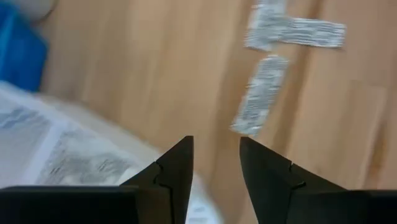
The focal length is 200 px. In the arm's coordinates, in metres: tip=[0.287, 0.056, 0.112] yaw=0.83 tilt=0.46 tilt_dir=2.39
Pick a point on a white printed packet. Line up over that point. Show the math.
White printed packet: at (62, 155)
Where the gripper would land: (209, 142)
Offset right in the picture ≈ -0.154 m
Offset up in the picture ≈ -0.014 m
Picture right, in the arm's axes = (cos(yaw), sin(yaw)) = (cos(0.83), sin(0.83)) = (0.675, 0.738)
Picture up, in the arm's axes = (-sin(yaw), cos(yaw)) = (-0.738, 0.675)
Move = offset right * picture right + offset up * picture up = -0.154 * (0.675, 0.738) + (-0.014) * (-0.738, 0.675) = (-0.094, -0.123) m
Goal = tip + move = (0.287, 0.056) + (-0.094, -0.123) = (0.193, -0.067) m
Length of the move = sqrt((-0.094)^2 + (-0.123)^2) = 0.155 m
Lined up to begin with (within 0.02 m)? 0.155 >= 0.02, so no
